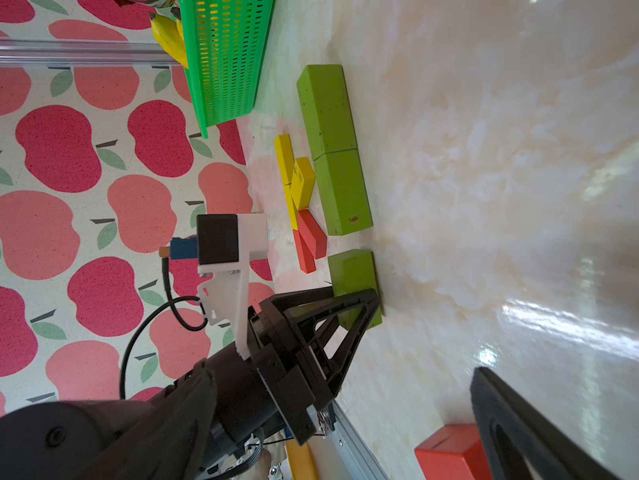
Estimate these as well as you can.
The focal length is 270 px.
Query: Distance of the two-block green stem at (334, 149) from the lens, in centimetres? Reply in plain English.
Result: The two-block green stem at (334, 149) has a depth from the camera of 20.6 cm.
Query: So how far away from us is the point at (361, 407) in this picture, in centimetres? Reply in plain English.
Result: The distance between the lens and the point at (361, 407) is 34.3 cm.
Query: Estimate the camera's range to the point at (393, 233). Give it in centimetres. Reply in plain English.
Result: From where the picture was taken, the point at (393, 233) is about 19.5 cm away.
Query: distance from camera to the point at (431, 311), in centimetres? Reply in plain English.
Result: The point at (431, 311) lies at roughly 17.6 cm from the camera.
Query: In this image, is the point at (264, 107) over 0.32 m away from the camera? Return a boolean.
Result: True
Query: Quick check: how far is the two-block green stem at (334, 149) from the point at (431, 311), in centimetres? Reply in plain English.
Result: The 3D distance between the two-block green stem at (334, 149) and the point at (431, 311) comes to 13.0 cm.
